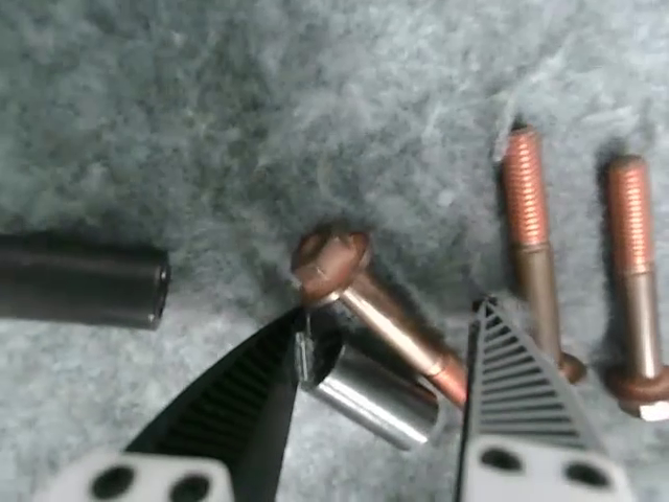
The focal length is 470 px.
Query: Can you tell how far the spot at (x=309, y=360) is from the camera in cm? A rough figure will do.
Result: 12
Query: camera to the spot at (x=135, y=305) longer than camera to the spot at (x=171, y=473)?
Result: yes
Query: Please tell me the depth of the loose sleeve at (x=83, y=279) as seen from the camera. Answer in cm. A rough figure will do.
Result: 10
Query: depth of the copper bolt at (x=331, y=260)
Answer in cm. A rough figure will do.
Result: 11
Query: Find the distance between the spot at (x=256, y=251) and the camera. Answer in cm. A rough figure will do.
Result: 12
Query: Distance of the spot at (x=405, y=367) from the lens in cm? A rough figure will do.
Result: 13
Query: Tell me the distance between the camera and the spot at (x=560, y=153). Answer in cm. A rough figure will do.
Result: 12
